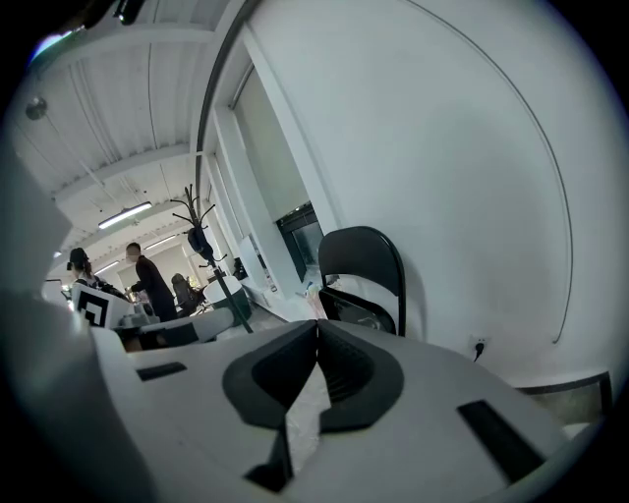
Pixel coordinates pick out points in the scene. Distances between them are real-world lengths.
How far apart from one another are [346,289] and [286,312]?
1.05 m

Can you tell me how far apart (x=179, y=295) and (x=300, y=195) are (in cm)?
323.2

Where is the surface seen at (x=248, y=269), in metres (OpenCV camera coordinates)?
(-0.965, 0.310, 2.016)

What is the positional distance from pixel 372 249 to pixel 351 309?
0.28 meters

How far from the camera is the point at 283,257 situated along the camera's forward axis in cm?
136.7

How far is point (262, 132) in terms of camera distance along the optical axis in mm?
942

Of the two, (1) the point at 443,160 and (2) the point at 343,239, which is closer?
(1) the point at 443,160

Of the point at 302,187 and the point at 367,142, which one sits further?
the point at 302,187

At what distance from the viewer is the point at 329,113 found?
431 millimetres

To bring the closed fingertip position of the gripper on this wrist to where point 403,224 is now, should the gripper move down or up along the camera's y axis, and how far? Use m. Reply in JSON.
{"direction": "up", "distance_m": 0.128}

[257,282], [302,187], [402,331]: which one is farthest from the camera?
[257,282]

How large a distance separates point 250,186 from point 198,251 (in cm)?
71.5

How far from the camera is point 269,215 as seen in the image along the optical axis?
4.347 ft

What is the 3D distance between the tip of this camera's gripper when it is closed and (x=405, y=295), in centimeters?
36.5

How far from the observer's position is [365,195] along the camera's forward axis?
48.3cm

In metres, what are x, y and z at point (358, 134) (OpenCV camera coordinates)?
(0.140, -0.373, 0.405)

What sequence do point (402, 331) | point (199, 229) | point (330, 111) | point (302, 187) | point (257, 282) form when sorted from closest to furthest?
point (402, 331)
point (330, 111)
point (302, 187)
point (199, 229)
point (257, 282)

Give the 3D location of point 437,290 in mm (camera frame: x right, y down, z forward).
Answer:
(411, 142, 406)

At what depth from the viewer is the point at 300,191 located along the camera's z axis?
93.0 centimetres

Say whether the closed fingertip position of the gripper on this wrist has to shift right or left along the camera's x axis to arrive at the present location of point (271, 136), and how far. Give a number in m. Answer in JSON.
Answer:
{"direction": "left", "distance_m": 0.305}

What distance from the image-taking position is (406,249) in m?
0.45

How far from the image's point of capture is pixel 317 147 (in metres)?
0.53

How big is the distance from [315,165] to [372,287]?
1.848 feet

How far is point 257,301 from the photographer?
89.47 inches

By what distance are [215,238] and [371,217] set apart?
366.6 cm

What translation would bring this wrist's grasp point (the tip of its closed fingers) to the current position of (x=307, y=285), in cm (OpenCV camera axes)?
(-6.9, 29.2, 124.2)
